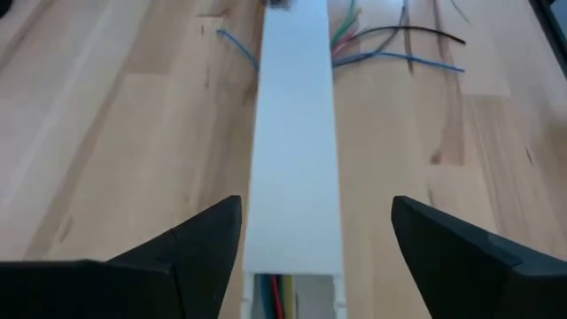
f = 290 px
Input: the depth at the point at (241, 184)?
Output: Approximately 8.5 inches.
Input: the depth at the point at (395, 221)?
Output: Approximately 3.7 inches.
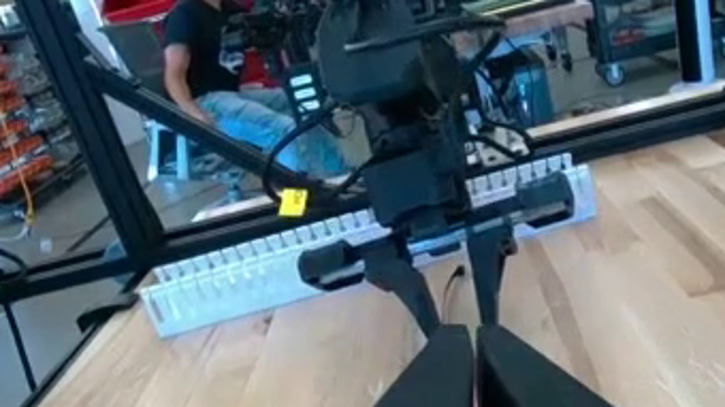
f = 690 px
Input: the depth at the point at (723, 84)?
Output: Approximately 30.6 inches.
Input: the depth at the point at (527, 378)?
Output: Approximately 3.2 inches.
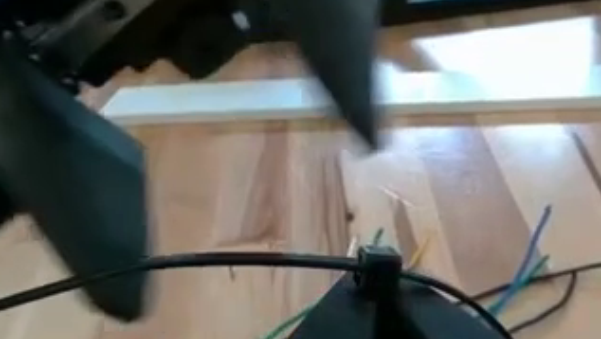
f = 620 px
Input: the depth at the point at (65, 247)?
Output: Approximately 4.2 inches.
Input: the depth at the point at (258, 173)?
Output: Approximately 15.6 inches.
